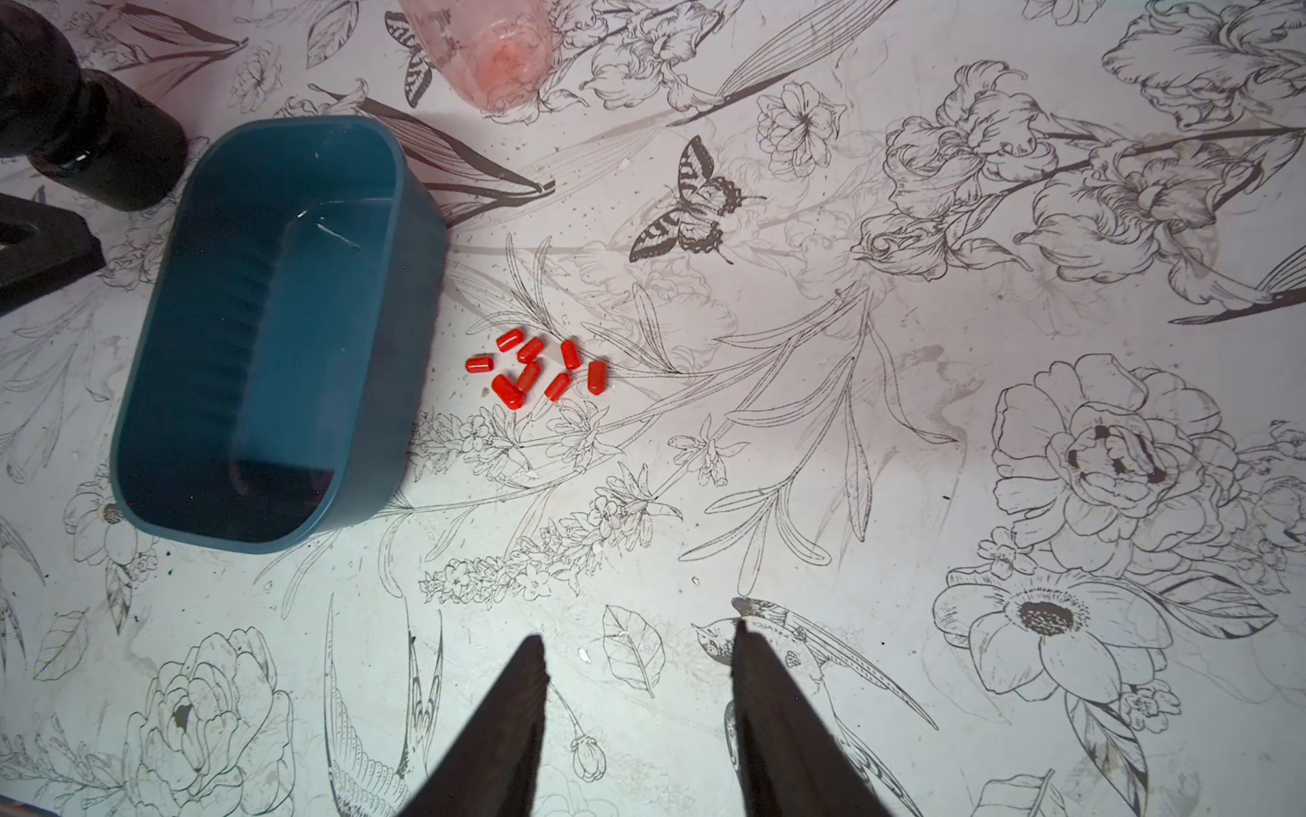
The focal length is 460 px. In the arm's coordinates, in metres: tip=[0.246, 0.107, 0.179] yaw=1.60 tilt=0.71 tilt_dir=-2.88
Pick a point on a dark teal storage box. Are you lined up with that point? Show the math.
Dark teal storage box: at (279, 370)
Spot straight below the gripper: (702, 568)
Error right in the picture ≈ -0.310 m
Error up in the picture ≈ 0.121 m
Picture right, in the arm's axes = (cos(yaw), sin(yaw)) = (cos(1.60), sin(1.60)) = (-0.029, 1.000)
Picture up, in the arm's axes = (-sin(yaw), cos(yaw)) = (-1.000, -0.029)
Move = error right × picture right + error up × picture up = -0.310 × (-0.029, 1.000) + 0.121 × (-1.000, -0.029) = (-0.112, -0.314) m
Goal = tip + move = (0.246, 0.107) + (-0.112, -0.314) = (0.134, -0.207) m
Length of the move = √((-0.112)² + (-0.314)²) = 0.333 m
Lined up (within 0.02 m)? 0.333 ≥ 0.02, so no
